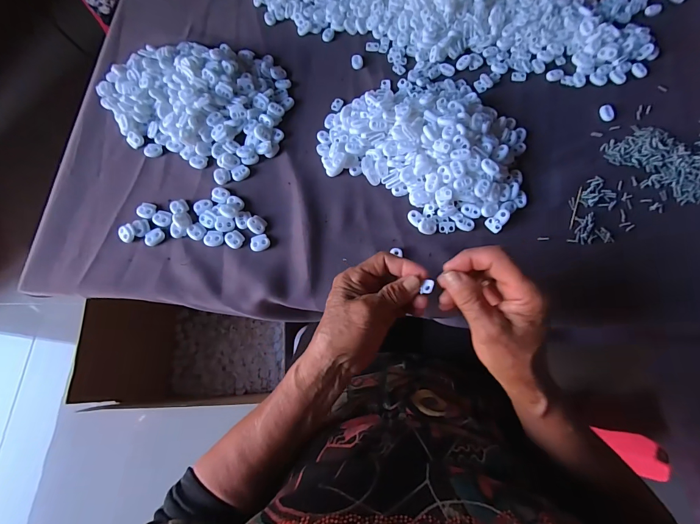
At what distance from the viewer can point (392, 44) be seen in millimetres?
485

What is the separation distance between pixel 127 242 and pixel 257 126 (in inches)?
8.21

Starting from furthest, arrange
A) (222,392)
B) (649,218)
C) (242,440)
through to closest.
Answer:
(222,392) > (649,218) > (242,440)

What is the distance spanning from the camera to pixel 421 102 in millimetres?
417

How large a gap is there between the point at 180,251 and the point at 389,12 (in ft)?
1.416

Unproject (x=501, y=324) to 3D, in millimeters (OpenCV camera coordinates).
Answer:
(112, 46, 253)

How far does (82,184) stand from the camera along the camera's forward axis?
16.90 inches

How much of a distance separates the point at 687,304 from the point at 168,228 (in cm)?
64.9

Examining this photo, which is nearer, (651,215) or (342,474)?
(342,474)

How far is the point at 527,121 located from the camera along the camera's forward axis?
440mm

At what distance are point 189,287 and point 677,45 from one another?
0.722m

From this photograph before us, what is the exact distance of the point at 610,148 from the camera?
426 mm

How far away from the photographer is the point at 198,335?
893mm

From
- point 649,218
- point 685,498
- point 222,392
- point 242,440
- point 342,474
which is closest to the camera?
point 342,474

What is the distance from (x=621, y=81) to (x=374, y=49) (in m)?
0.333

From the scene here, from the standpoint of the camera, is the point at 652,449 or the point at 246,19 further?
the point at 652,449

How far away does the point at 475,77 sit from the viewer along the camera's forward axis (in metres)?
0.465

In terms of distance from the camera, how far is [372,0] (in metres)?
0.487

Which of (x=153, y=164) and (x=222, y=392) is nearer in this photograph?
(x=153, y=164)

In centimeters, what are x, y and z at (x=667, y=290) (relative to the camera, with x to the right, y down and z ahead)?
(40.5, 3.7, 43.8)

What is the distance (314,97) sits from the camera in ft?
1.514

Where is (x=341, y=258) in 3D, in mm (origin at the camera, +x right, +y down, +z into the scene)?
(-9, -4, 389)

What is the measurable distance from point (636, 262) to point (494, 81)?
11.46 inches
